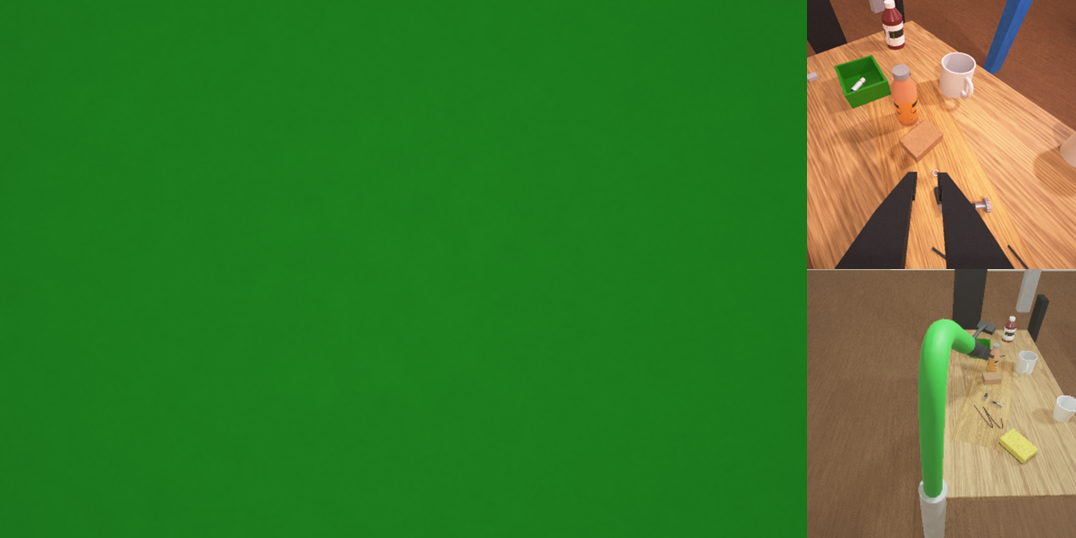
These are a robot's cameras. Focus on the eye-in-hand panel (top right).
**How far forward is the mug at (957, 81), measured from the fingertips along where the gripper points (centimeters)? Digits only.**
31.0

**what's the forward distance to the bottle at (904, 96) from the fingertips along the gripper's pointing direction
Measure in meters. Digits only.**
0.207

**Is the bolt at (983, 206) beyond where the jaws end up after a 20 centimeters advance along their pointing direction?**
No.

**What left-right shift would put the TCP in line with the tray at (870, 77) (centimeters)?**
17.5 left

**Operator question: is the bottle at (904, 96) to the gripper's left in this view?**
Yes.

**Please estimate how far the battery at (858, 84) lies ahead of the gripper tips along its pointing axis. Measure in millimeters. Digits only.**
360

